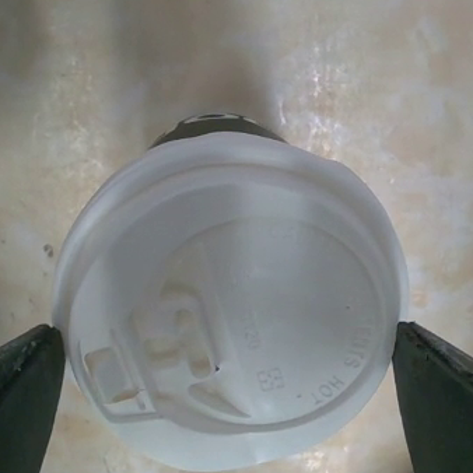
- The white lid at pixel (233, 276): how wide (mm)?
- 82 mm
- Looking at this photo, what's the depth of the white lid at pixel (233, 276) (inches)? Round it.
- 5 in
